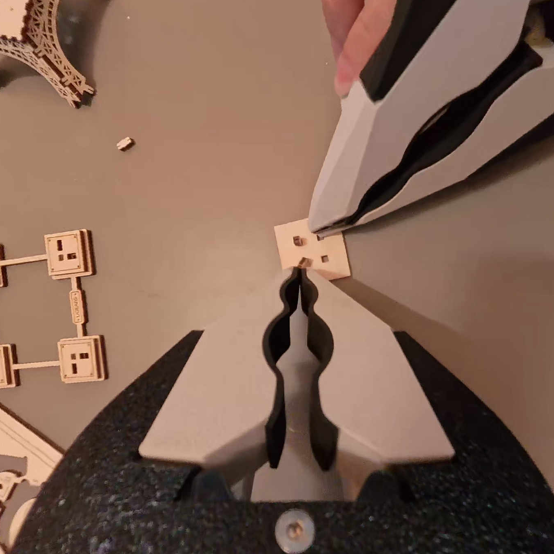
**Which sits closer to the camera, pixel (19, 477) or the small square wooden plate at (311, 251), in this frame? Answer in JSON.**
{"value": "small square wooden plate at (311, 251)"}

**From the camera's point of view, how much farther is the grey bench at (203, 169) than pixel (444, 474)? (in centimeters) Answer in JSON.**
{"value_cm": 12.3}

**Find the depth of pixel (83, 127). (in centimeters) Answer in JSON.**
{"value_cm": 19.8}

**Depth ordering question: pixel (536, 12) in front of pixel (149, 143) relative to the camera? Answer in JSON.**
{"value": true}

**how far the grey bench at (203, 169) from the small square wooden plate at (311, 251)
(in centimeters) Answer in JSON.**
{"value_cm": 7.2}

**Range to pixel (72, 63)? (in centimeters) Answer in JSON.**
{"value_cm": 20.1}

